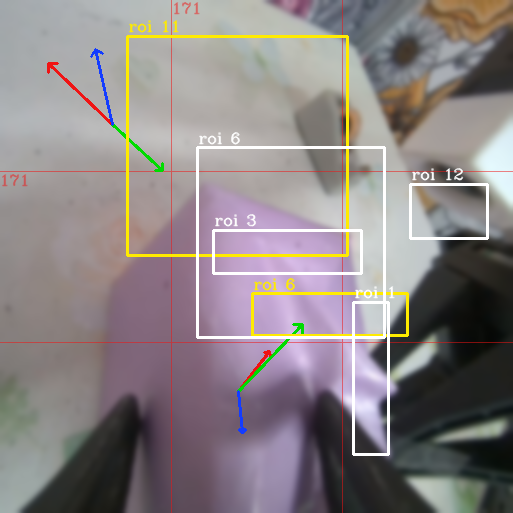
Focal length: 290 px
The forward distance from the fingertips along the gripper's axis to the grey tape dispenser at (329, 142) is 32cm.
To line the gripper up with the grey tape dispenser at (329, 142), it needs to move 13cm to the right.
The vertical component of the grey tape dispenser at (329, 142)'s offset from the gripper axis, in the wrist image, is 3cm up.
